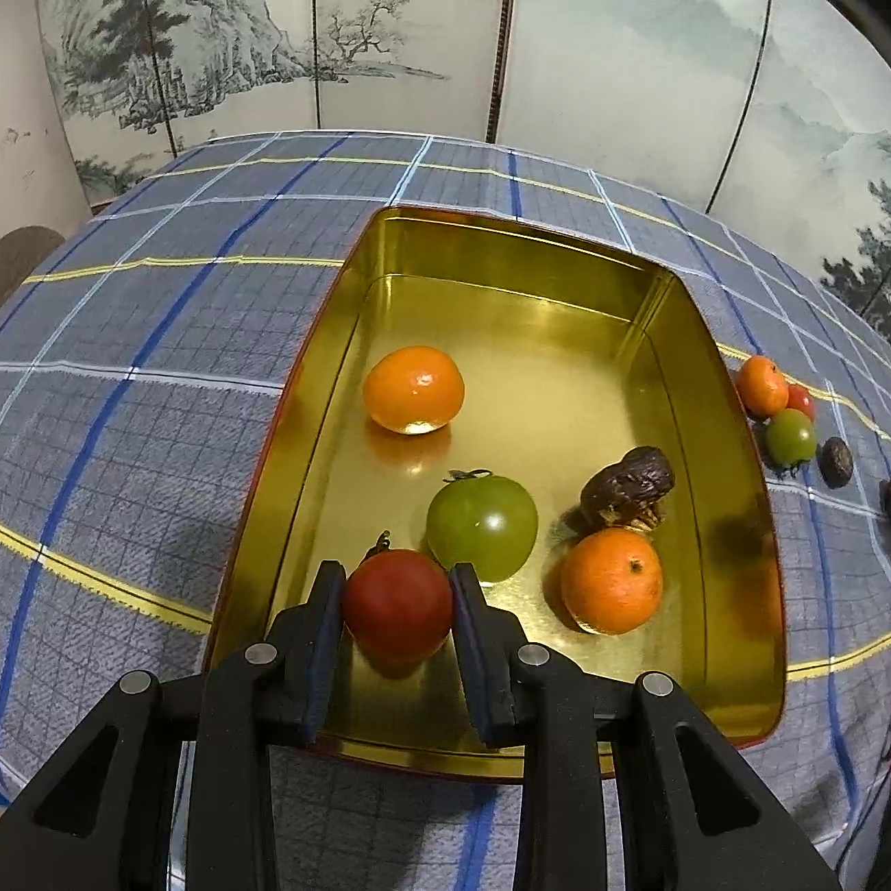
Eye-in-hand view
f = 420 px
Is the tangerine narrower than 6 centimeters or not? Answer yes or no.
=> yes
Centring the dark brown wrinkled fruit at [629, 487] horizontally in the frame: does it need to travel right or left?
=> left
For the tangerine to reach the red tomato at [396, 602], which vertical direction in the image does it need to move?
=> down
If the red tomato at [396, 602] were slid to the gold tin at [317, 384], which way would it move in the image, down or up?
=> up
